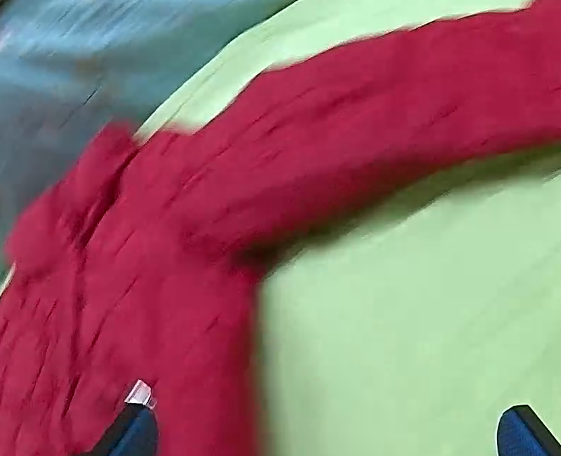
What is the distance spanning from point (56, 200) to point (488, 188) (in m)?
0.52

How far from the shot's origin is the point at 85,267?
46.4cm

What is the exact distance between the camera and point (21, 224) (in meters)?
0.55

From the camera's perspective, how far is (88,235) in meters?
0.48

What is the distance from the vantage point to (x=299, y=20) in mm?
471

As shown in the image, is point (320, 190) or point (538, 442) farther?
point (320, 190)

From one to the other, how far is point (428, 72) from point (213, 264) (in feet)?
0.66

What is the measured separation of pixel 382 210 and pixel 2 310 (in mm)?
540

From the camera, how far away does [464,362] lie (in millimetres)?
185

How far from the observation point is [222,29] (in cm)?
51.0

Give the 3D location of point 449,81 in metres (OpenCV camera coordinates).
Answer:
(0.104, -0.096, 0.250)

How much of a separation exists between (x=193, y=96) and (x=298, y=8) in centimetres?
16.7

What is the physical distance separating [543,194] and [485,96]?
0.07m

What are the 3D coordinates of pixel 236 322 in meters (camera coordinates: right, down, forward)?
(-0.027, 0.056, 0.255)

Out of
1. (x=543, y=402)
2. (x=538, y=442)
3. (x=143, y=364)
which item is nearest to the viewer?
(x=538, y=442)

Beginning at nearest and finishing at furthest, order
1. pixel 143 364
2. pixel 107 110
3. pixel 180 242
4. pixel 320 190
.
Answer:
pixel 320 190 → pixel 143 364 → pixel 180 242 → pixel 107 110

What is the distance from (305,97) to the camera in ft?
0.99

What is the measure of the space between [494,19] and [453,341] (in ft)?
0.76

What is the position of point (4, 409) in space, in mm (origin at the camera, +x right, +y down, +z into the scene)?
(-344, 203, 416)

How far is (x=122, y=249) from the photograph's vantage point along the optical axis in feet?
1.34

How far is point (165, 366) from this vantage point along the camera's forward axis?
0.939 feet

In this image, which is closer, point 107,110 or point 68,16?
point 68,16

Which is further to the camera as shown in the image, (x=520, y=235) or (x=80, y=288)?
(x=80, y=288)
